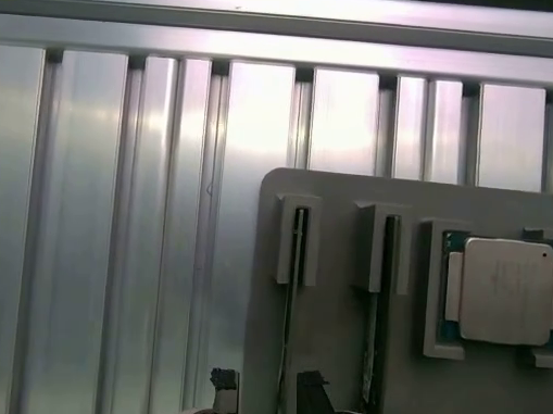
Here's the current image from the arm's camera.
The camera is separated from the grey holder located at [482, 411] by 19 cm.
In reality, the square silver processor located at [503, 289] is 4 cm wide.
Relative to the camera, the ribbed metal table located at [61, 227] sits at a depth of 20 cm.
